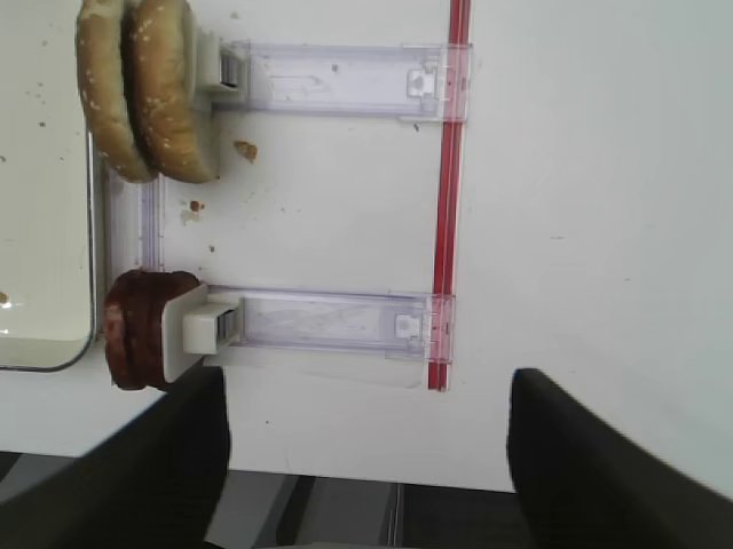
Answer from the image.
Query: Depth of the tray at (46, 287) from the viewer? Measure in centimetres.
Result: 32.1cm.
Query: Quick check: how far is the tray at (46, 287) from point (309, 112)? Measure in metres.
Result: 0.180m.
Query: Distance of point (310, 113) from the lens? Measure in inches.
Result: 11.8in.
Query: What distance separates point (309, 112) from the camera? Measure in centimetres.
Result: 30.0cm.
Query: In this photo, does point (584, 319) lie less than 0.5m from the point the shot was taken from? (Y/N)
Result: Y.
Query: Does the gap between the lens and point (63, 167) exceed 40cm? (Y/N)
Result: N.
